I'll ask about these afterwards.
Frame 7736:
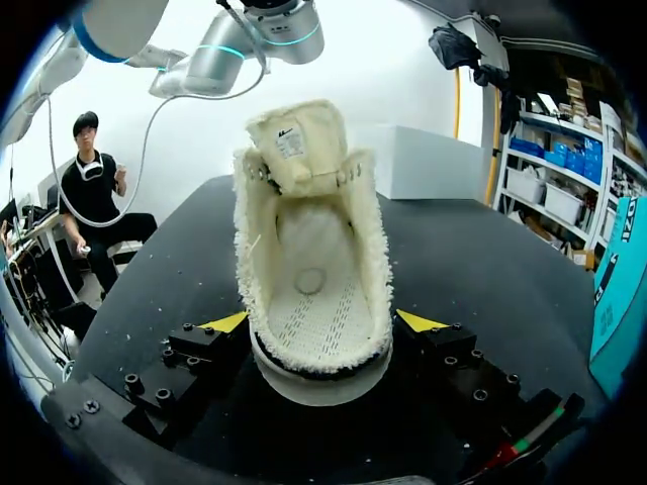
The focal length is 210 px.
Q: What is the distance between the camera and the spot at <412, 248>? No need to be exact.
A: 226 mm
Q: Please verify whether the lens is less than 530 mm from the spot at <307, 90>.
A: no
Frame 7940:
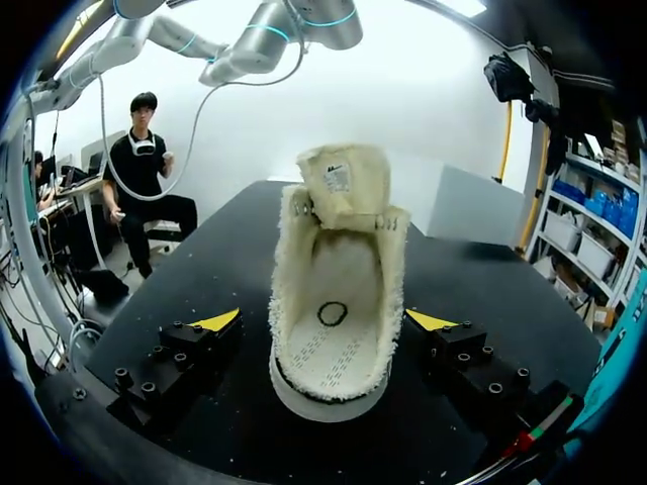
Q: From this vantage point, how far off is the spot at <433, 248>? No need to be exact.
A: 335 mm
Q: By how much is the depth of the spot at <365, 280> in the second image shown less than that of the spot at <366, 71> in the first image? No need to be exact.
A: 922 mm
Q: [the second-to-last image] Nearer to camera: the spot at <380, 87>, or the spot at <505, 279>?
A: the spot at <505, 279>
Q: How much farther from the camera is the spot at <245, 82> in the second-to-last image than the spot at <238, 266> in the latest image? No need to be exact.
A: 779 mm
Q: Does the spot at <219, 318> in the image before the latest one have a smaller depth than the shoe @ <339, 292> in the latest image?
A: yes
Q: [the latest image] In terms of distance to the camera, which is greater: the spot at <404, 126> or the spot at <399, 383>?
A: the spot at <404, 126>
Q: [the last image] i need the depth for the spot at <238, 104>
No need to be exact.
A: 1154 mm
